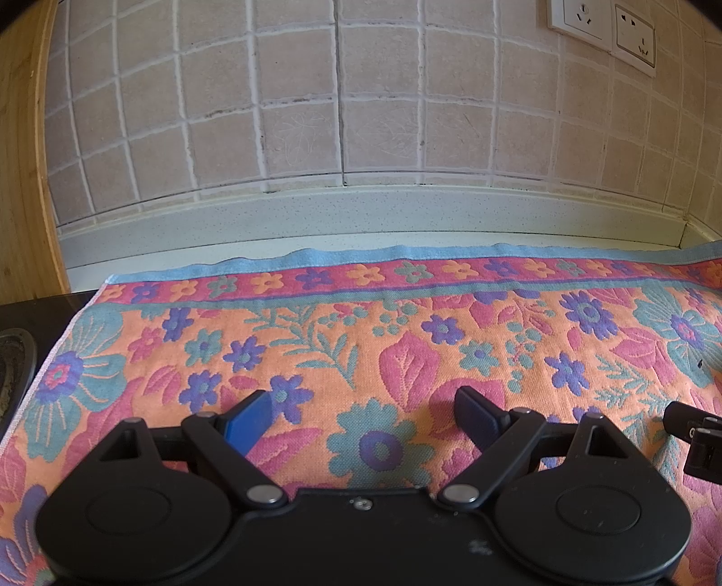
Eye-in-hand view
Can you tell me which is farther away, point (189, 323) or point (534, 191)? point (534, 191)
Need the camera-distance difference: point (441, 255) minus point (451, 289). approx. 4 cm
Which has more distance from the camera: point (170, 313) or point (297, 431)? point (170, 313)
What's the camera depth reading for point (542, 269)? approx. 26 cm
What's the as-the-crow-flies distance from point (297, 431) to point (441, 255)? approx. 19 cm
